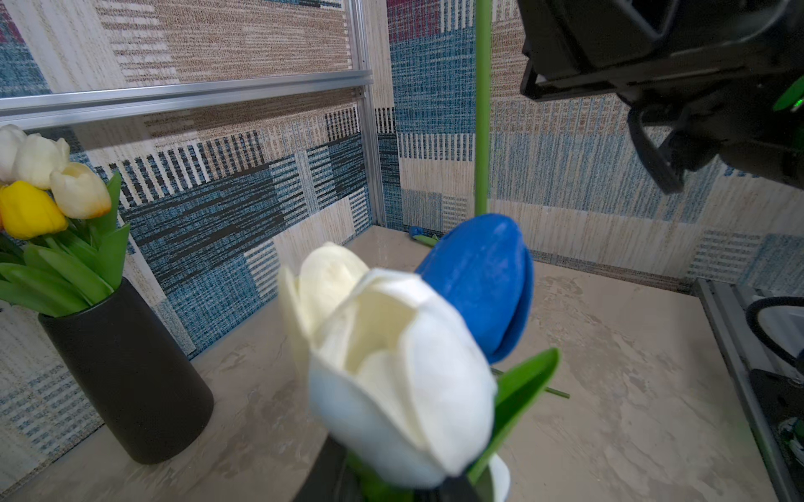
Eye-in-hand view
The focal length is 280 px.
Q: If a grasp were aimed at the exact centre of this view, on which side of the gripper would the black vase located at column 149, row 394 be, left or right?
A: left
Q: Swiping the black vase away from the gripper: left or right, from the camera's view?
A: left
